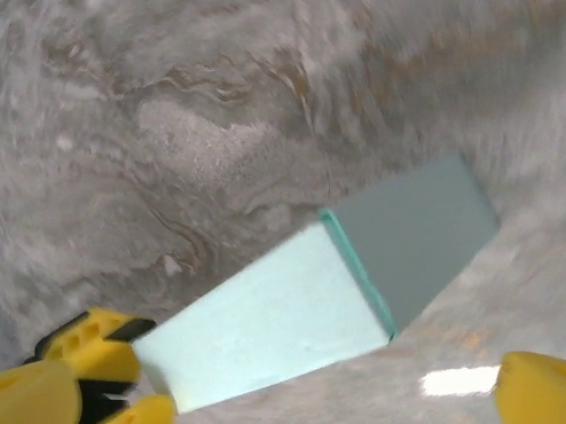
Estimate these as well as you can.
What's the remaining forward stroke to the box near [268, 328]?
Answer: 5.1 cm
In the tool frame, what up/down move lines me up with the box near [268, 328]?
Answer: 3.0 cm down
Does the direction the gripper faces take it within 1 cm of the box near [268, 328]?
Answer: no
